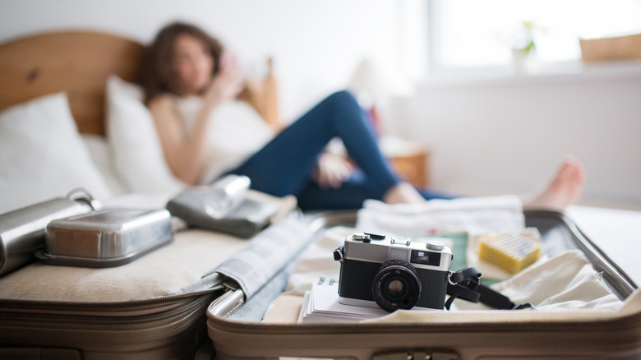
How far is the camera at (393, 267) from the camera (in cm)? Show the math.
Edge pixels: (334, 259), (451, 274)
Real size ≈ 15.9 cm
Apparent size = √((451 - 334)² + (274 - 259)²) = 118 px
Focal length ≈ 440 px
Depth = focal length × real size / apparent size = 440 × 15.9 / 118 = 59.3 cm
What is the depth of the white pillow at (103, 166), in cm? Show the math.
Edge pixels: (91, 134), (121, 194)
Real size ≈ 20.9 cm
Apparent size = √((121 - 91)² + (194 - 134)²) = 67 px
Depth = focal length × real size / apparent size = 440 × 20.9 / 67 = 137.3 cm
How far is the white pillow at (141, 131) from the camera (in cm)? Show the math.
Edge pixels: (111, 76), (167, 194)
Real size ≈ 40.8 cm
Apparent size = √((167 - 111)² + (194 - 76)²) = 131 px
Depth = focal length × real size / apparent size = 440 × 40.8 / 131 = 137.0 cm
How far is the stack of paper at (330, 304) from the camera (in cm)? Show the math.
Edge pixels: (301, 312), (387, 313)
Real size ≈ 11.6 cm
Apparent size = √((387 - 301)² + (313 - 312)²) = 86 px
Depth = focal length × real size / apparent size = 440 × 11.6 / 86 = 59.3 cm
